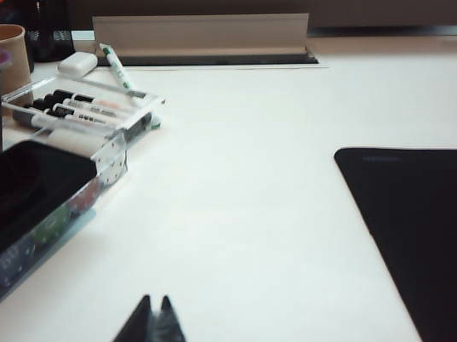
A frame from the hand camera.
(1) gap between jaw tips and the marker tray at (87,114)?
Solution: about 36.7cm
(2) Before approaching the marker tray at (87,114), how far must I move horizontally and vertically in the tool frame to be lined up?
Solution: left by 11.2cm and down by 9.0cm
